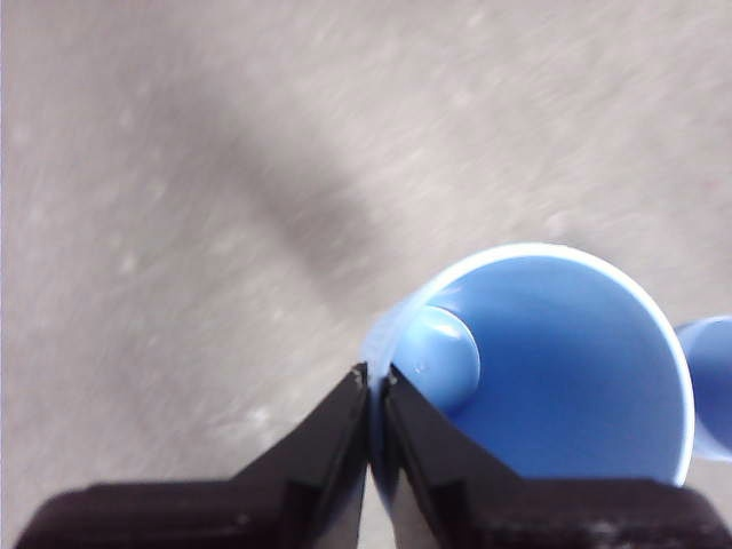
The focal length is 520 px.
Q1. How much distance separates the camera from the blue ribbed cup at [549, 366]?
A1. 18.0 centimetres

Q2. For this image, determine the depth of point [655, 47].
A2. 51.9 centimetres

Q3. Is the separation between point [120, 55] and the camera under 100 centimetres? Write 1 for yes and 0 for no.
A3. 1

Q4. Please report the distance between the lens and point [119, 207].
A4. 41.1 centimetres

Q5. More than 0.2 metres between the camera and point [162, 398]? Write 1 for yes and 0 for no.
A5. 1

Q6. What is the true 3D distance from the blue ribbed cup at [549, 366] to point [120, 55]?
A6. 44.2 centimetres

